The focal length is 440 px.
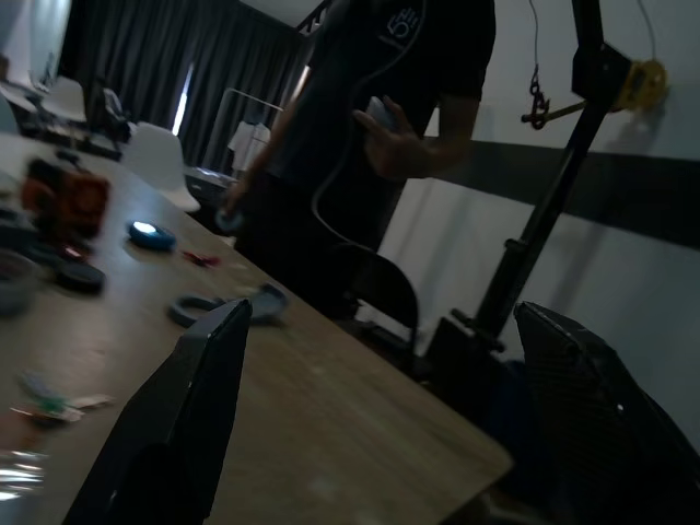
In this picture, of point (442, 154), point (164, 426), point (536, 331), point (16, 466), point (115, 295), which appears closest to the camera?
point (164, 426)

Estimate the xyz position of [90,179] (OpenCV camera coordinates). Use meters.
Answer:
(-0.302, -0.099, 0.501)

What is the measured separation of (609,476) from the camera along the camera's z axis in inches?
2.85

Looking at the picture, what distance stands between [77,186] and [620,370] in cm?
55.2

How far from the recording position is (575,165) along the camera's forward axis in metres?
1.414

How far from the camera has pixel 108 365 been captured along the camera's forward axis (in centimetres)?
32.6

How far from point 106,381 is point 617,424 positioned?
327 millimetres

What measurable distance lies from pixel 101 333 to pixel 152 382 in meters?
0.337

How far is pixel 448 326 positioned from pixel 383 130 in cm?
45.4

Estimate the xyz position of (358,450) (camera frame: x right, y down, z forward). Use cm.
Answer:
(0.5, 15.1, 35.8)

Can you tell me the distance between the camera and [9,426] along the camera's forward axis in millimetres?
239

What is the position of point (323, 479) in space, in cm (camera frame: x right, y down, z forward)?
(-2.0, 15.1, 30.7)

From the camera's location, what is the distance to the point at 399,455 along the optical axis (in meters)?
0.375

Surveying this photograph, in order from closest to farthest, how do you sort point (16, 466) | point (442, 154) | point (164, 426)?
point (164, 426)
point (16, 466)
point (442, 154)

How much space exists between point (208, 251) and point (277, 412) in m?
0.405

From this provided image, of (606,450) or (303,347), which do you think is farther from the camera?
(303,347)

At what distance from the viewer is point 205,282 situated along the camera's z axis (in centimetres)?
56.6

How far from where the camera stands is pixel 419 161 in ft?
2.700

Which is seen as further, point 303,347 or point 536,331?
point 303,347

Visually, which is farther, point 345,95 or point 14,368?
point 345,95

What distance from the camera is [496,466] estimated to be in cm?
42.1

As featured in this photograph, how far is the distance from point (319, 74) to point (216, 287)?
618mm

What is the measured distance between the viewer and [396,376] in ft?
1.774
